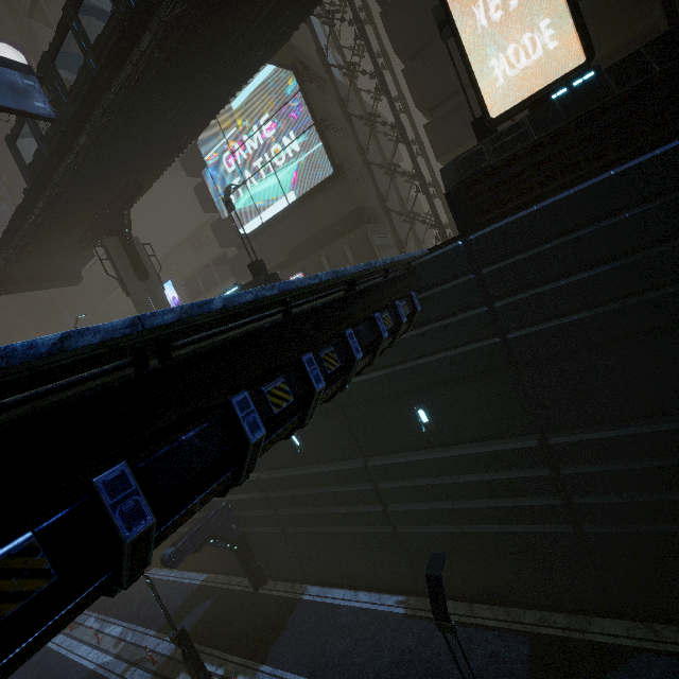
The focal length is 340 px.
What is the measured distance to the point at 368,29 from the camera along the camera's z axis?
5719 centimetres

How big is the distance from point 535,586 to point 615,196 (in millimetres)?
11711

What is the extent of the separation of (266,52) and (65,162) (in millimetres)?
11328

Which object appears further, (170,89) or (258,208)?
(258,208)

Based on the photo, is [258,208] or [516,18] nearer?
[516,18]

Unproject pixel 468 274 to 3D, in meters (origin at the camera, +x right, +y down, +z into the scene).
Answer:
(3.54, -1.79, 9.31)

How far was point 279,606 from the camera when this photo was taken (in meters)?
15.9

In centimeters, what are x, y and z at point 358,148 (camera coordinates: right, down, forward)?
(112, -1152, 2042)

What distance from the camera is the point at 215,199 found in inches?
1008

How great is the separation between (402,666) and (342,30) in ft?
261

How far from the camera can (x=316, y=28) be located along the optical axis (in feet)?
98.3

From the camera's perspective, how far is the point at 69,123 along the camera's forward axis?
15227mm

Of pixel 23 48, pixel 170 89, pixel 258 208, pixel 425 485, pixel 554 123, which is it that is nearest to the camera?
pixel 554 123

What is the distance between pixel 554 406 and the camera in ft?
30.4

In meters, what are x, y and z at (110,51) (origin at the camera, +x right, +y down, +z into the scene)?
(-8.71, -10.98, 12.94)

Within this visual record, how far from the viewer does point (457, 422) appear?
1067cm

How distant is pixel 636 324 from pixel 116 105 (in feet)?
66.4

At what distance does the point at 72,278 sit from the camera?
28.2 meters

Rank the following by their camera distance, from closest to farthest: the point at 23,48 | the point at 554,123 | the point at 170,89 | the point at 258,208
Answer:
the point at 554,123 < the point at 170,89 < the point at 258,208 < the point at 23,48

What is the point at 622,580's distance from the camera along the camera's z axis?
9.73 metres

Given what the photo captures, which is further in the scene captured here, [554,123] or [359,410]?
[359,410]

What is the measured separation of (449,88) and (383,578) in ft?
77.3

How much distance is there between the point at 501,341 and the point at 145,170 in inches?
823
